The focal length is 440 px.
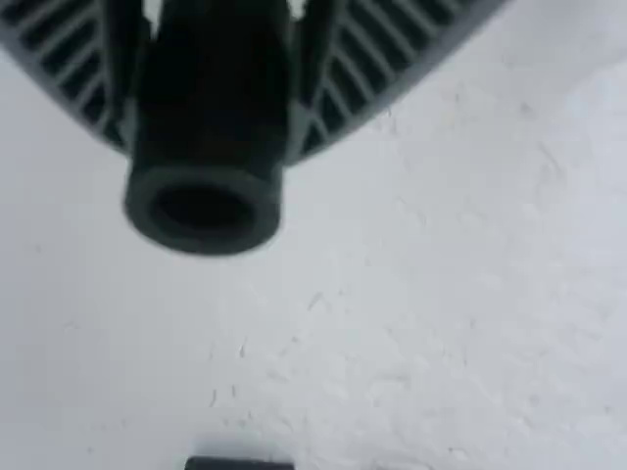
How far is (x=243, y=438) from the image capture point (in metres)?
0.25

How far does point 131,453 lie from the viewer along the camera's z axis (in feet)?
0.84

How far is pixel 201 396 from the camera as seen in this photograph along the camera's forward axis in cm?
26.0

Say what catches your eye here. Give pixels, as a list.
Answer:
- black sleeve (204, 196)

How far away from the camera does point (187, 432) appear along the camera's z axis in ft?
0.84
